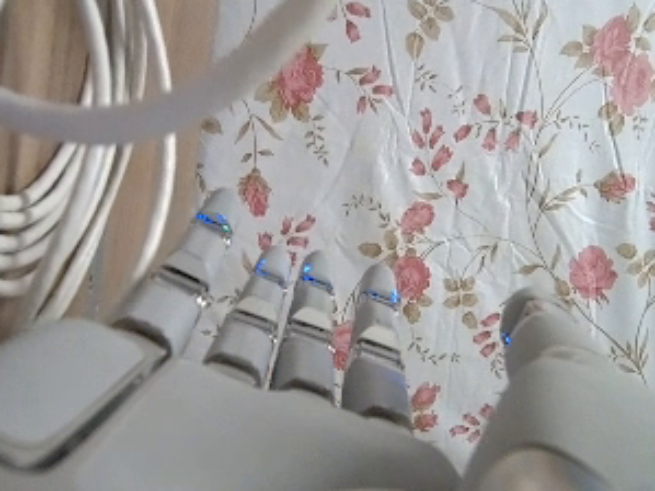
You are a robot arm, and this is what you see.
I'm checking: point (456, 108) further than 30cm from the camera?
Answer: yep
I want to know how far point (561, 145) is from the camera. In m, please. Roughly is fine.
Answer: 0.58m
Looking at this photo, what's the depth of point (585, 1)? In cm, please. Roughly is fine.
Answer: 57cm
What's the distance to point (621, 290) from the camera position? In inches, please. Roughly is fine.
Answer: 24in
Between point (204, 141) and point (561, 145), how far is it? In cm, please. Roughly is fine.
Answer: 41cm
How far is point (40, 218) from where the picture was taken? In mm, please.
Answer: 179mm
